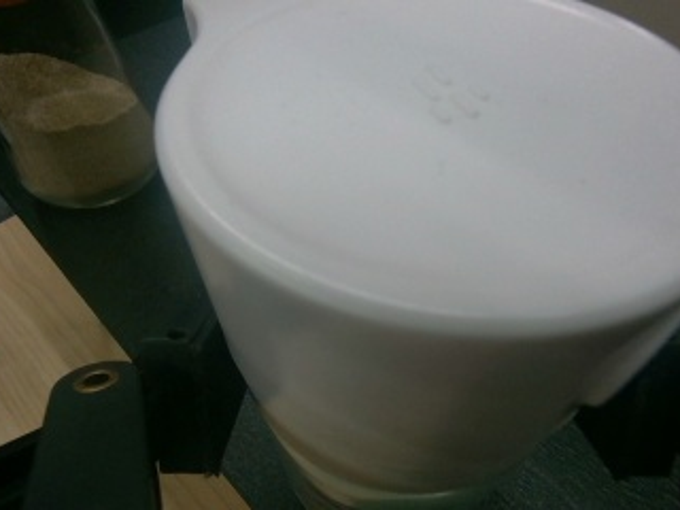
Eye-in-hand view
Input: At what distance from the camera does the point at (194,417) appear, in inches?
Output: About 2.9 in.
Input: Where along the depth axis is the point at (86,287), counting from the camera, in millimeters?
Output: Estimated at 184 mm.
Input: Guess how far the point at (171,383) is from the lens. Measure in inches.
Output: 2.8 in, roughly.
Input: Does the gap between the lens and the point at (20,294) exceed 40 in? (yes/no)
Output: no
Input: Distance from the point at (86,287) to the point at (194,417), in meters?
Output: I'd say 0.136 m.
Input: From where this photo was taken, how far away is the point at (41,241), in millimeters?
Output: Somewhere near 202 mm.
